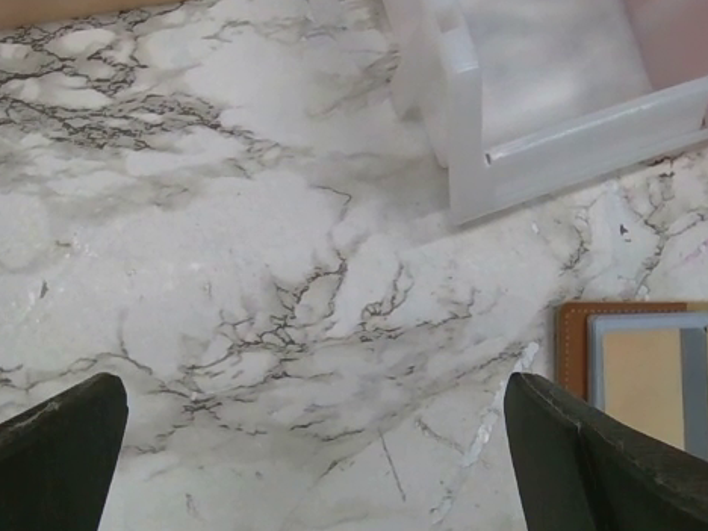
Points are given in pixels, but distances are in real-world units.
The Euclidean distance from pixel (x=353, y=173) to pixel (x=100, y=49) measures 11.2cm.
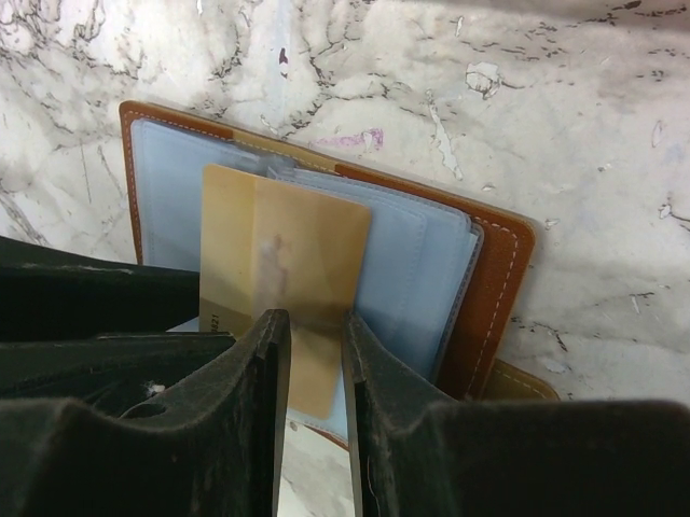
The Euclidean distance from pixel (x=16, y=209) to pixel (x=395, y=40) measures 28.1cm.
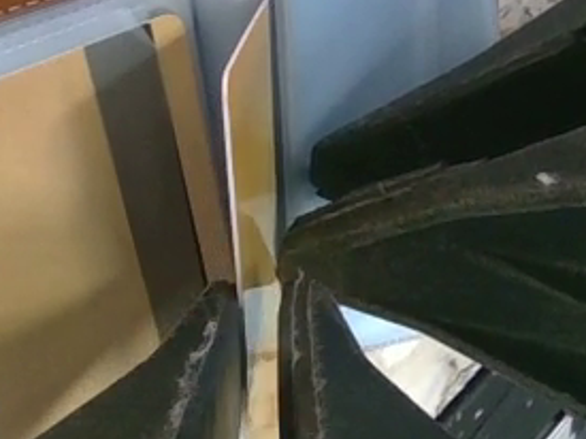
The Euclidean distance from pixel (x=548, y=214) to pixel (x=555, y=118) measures 2.6cm.
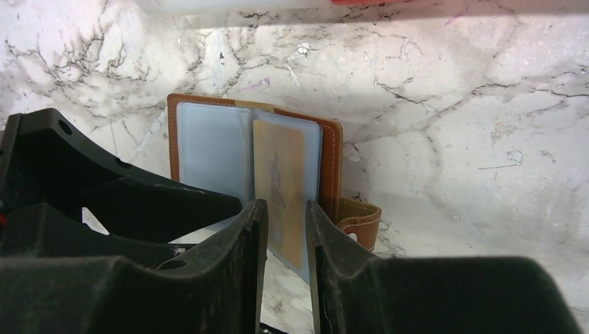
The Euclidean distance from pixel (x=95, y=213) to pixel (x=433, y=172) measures 18.5cm.
